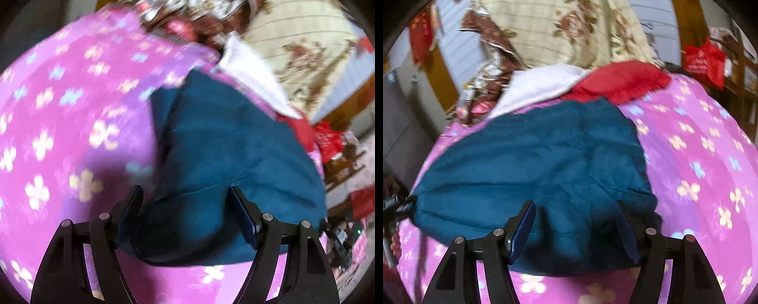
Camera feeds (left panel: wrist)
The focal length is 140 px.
Input: In terms of distance to the camera, which is greater: the pink flowered bed cover near (70, 105) or the large teal-blue garment near (225, 145)?
Output: pink flowered bed cover
Input: In terms of distance to the camera, which is greater: the surface at (67, 145) or the surface at (225, 37)?
Output: surface at (225, 37)
Input: In terms of distance to the camera, which is greater: the surface at (195, 176) or the surface at (163, 80)?
Output: surface at (163, 80)
Input: In terms of distance to the camera, which is greater: the surface at (81, 130) or the surface at (225, 201)?
Output: surface at (81, 130)
Input: Can you tell how far the surface at (265, 66) is from the camera, in cm? Leave out the unit.
Output: 50.2
Input: Q: distance between the large teal-blue garment near (225, 145) and the pink flowered bed cover near (70, 105), in cm? Leave out the unit.
Output: 22.7
